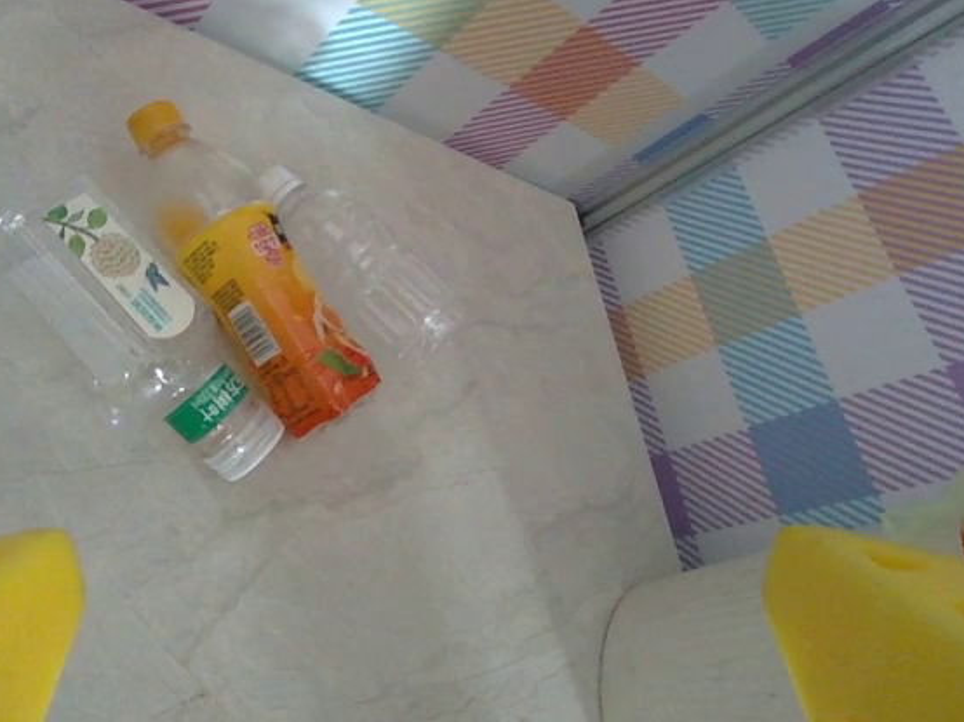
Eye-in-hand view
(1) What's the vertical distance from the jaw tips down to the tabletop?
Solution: 26.3 cm
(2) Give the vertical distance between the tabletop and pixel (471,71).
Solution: 7.5 cm
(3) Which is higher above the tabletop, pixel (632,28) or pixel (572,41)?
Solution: pixel (632,28)
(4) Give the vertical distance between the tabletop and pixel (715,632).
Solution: 9.3 cm
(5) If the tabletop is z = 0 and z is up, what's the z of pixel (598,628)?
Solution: 0.0 cm
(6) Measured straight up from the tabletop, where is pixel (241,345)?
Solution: 2.6 cm
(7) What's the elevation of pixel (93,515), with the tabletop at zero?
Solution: 0.0 cm
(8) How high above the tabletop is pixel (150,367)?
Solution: 4.8 cm
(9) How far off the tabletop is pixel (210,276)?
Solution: 3.6 cm
